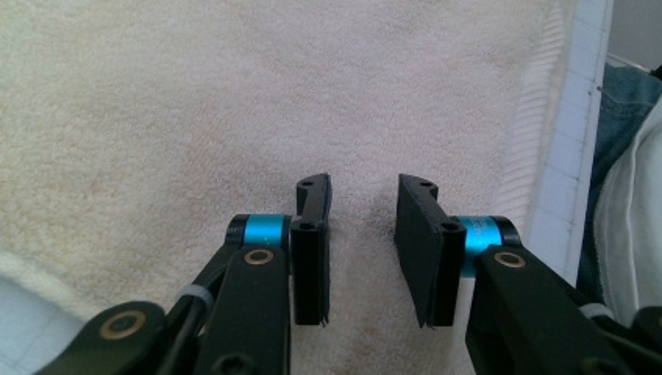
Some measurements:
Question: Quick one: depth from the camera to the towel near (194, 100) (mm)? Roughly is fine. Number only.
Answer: 131

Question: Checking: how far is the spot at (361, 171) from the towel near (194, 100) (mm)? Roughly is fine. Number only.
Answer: 70

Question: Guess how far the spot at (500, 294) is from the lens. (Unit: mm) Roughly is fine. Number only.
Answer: 61

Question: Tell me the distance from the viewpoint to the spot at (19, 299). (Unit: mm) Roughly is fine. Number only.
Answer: 98

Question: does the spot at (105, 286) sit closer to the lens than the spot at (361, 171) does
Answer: Yes

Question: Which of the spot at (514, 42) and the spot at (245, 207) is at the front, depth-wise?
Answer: spot at (245, 207)

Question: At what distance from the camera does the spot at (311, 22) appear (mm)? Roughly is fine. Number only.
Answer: 155

